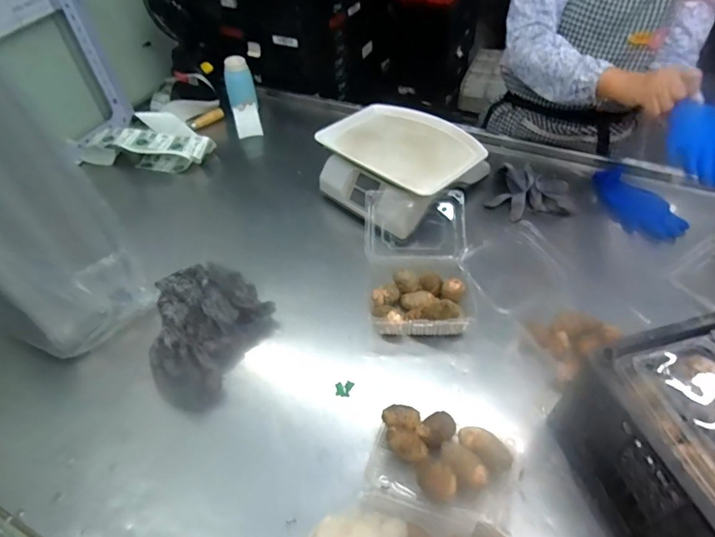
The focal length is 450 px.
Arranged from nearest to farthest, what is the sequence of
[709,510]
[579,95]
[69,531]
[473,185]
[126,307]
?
[709,510]
[69,531]
[126,307]
[579,95]
[473,185]

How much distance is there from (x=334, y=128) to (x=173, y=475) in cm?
65.7

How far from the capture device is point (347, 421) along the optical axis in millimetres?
610

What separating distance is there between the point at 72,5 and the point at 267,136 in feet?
1.626

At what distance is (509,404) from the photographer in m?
0.623

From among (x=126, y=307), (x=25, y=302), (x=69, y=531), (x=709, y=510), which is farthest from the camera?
(x=126, y=307)

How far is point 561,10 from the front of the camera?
0.833m

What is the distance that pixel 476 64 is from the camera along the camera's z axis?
175.7cm

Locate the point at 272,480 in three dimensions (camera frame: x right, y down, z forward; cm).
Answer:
(-10.6, 26.5, 55.9)

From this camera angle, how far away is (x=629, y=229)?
0.839m

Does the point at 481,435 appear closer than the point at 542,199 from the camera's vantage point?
Yes

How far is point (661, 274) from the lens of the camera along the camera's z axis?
0.779m

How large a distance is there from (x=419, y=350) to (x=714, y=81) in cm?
156.8

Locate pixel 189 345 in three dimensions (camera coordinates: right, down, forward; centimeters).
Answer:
(-24.4, 11.2, 65.1)

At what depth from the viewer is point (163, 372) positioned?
2.076 ft

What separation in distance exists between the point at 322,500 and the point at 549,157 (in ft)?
2.771

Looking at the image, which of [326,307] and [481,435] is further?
[326,307]

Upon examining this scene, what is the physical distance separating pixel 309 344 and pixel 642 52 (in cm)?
80.2

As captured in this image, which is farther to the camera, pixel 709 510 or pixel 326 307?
pixel 326 307

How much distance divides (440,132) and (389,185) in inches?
6.67

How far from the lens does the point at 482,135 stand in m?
1.040

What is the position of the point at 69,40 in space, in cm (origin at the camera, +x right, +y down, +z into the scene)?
(-69.1, -54.5, 107.3)

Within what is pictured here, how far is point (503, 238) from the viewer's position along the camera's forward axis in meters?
0.753
